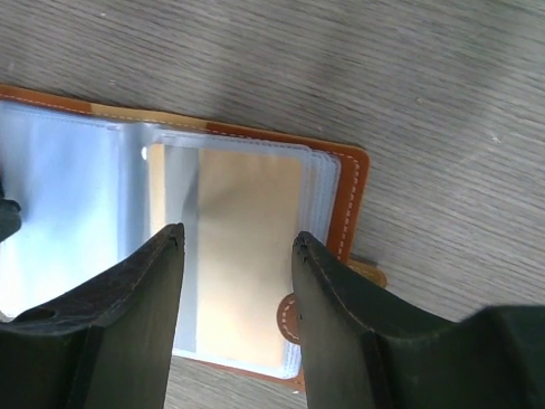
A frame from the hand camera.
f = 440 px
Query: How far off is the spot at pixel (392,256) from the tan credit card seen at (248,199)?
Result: 56 mm.
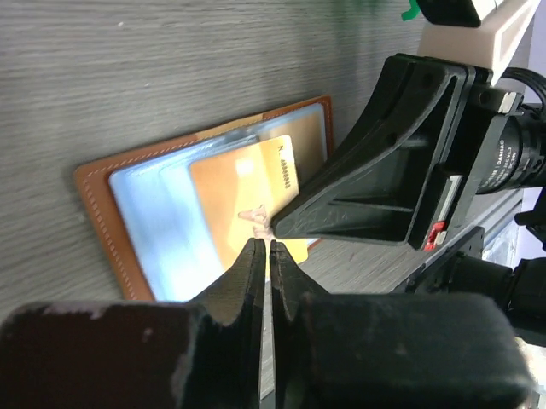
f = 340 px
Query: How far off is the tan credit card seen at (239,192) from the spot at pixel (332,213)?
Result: 55 mm.
